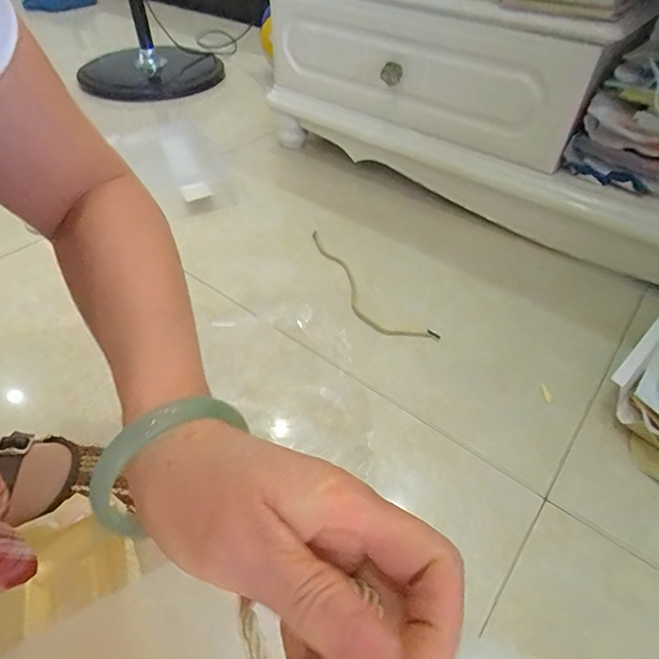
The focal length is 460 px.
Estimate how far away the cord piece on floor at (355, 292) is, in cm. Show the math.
Opposite edges: (312, 233), (439, 341)
Physical size ≈ 24.3 cm
Size in the image = √((439 - 312)² + (341 - 233)²) = 167 px
Depth = focal length · physical size / size in the image = 460 · 24.3 / 167 = 66.9 cm
